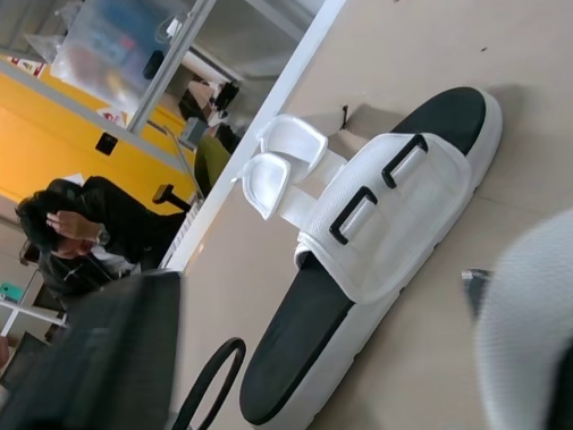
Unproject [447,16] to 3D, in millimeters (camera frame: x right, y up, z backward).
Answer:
(145, 178, -407)

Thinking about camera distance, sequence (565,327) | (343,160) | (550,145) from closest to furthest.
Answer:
1. (565,327)
2. (550,145)
3. (343,160)

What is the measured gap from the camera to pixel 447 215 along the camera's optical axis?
0.870ft

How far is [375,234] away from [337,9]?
0.578 m

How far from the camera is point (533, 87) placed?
27.5cm

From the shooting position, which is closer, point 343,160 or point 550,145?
point 550,145

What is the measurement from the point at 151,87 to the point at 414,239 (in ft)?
2.934

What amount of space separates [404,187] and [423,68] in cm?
19.0

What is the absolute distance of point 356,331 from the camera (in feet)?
0.884

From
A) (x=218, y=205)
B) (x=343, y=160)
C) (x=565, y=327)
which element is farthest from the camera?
(x=218, y=205)

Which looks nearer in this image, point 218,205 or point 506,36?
point 506,36

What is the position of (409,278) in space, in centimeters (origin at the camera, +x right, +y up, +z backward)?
(7.5, -3.9, -27.2)

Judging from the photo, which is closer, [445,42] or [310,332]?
[310,332]

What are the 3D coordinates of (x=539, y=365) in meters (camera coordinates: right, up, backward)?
(0.041, -0.024, -0.070)

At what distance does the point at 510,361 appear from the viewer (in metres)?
0.077

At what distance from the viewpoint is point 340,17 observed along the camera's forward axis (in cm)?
68.3

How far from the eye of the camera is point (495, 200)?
0.254 m

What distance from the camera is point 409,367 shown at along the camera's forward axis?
0.785 feet

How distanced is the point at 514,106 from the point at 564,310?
0.249m

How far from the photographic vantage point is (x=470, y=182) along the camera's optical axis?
0.862ft

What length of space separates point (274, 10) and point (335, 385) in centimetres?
92.7

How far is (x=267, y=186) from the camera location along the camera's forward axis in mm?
336

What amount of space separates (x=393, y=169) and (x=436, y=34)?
22.3 cm
